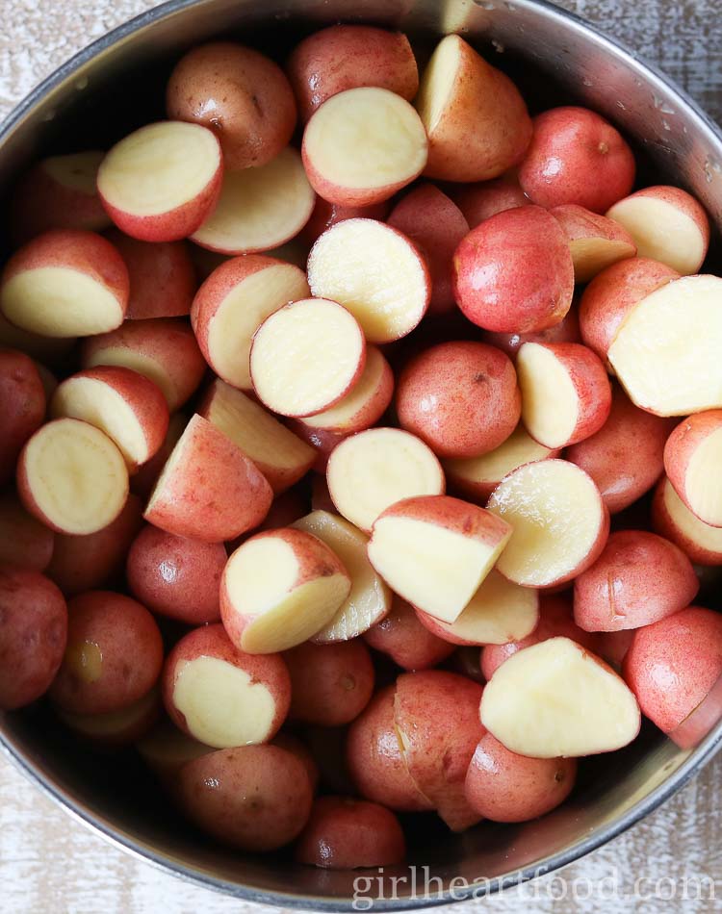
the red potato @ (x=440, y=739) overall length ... 5 cm
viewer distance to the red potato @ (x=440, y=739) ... 44 cm
